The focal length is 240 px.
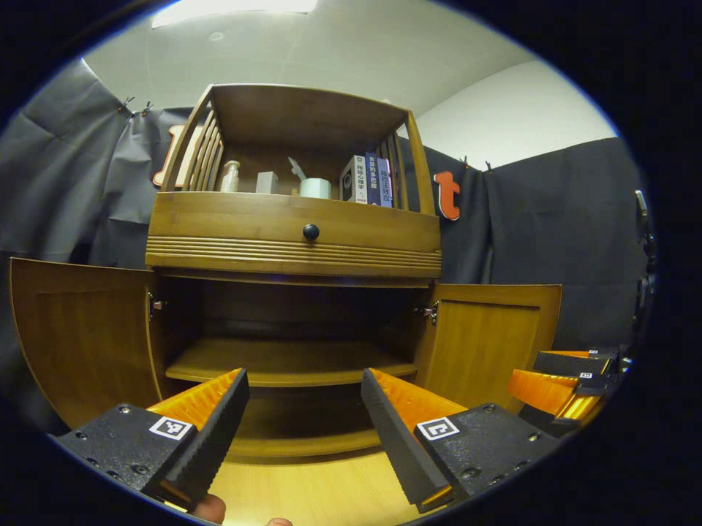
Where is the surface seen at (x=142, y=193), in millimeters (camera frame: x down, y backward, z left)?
(-281, -519, 681)

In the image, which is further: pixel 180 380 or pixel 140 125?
pixel 140 125

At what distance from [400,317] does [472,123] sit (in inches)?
62.74

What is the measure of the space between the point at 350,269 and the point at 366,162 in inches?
17.56

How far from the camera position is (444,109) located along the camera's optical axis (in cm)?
140.4

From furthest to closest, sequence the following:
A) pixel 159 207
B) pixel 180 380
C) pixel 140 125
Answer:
pixel 140 125 > pixel 180 380 > pixel 159 207

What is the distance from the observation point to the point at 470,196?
1037 mm

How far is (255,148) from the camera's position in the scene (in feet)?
2.22

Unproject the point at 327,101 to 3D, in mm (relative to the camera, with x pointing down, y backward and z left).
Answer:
(-495, -490, 37)

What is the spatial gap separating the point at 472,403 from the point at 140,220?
3.216 ft

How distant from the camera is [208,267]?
29.4 centimetres

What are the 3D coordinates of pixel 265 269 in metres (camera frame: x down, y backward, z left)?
(0.011, -0.320, 0.123)

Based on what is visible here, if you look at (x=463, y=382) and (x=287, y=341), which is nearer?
(x=463, y=382)

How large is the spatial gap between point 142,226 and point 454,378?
36.55 inches

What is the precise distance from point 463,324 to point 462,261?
2.540ft

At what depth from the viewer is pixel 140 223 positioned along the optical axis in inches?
20.19

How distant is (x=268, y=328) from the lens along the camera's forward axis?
655 millimetres

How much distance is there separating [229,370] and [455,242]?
3.278 feet

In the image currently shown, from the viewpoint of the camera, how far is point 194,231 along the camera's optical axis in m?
0.29

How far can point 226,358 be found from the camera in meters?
0.41

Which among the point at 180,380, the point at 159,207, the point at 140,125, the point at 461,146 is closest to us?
the point at 159,207

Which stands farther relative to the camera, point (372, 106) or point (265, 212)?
point (372, 106)

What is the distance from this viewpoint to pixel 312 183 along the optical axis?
0.53 meters
